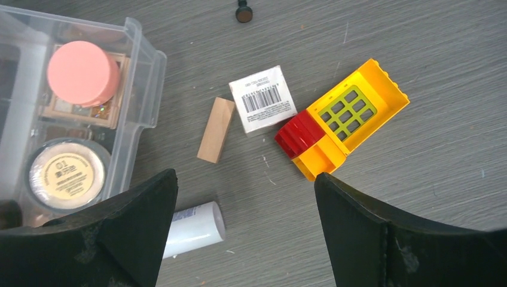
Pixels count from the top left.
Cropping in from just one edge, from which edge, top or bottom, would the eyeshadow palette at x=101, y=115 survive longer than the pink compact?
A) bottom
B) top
B)
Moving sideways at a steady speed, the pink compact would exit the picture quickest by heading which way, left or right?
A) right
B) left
B)
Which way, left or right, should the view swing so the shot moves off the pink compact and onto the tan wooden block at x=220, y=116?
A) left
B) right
B)
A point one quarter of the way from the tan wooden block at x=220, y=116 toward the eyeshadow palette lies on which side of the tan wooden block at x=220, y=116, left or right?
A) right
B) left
B)
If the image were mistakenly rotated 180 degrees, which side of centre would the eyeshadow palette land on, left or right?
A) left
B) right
B)
